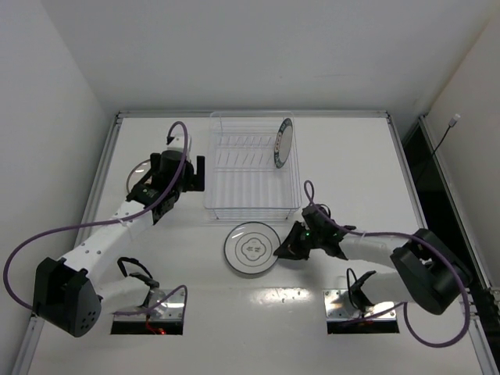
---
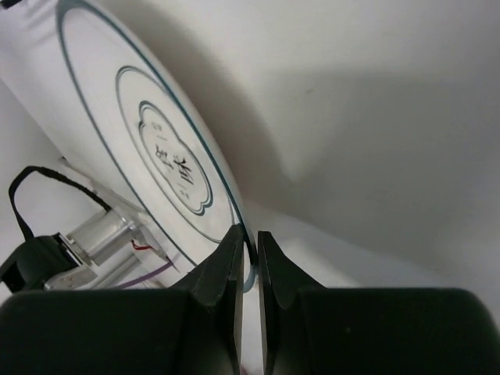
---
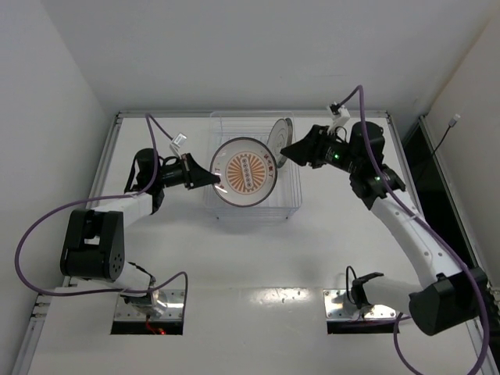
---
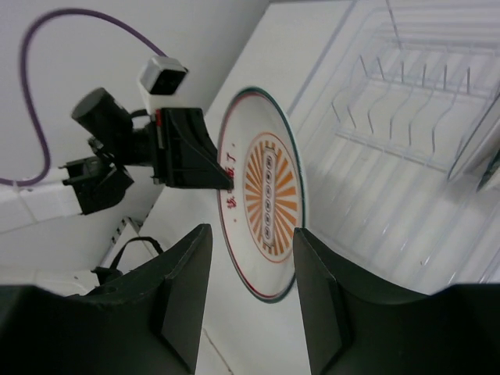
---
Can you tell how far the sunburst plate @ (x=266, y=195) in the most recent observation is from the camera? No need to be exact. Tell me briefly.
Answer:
The camera is 29 cm from the sunburst plate @ (x=266, y=195) in the most recent observation.
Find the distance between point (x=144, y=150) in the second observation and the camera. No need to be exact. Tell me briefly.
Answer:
That's 24 cm.
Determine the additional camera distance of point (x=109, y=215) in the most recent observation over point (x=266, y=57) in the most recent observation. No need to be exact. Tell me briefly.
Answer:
About 16 cm further away.
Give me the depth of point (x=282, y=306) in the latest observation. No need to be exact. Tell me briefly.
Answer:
Estimated at 47 cm.
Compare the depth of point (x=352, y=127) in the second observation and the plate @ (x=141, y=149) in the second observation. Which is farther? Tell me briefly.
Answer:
Farther: the plate @ (x=141, y=149) in the second observation
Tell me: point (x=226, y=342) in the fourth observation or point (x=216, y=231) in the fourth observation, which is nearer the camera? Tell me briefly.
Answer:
Point (x=226, y=342) in the fourth observation.
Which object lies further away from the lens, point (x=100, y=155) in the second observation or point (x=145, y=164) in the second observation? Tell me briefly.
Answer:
Point (x=100, y=155) in the second observation, by depth.
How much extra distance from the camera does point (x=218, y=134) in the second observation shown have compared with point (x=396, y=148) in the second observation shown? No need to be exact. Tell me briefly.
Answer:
About 6 cm further away.
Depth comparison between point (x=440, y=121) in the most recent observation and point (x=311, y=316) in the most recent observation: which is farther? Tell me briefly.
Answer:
Point (x=440, y=121) in the most recent observation sits farther back.
